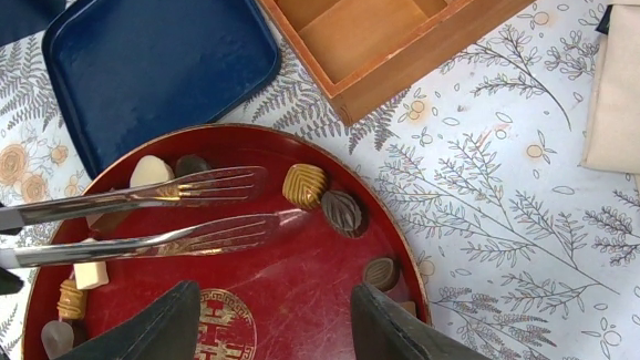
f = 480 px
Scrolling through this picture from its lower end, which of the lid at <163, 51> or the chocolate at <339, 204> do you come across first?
the chocolate
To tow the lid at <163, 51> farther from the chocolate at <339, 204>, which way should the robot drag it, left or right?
left
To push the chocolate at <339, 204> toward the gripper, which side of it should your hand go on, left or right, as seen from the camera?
right
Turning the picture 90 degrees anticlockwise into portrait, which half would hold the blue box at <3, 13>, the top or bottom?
bottom
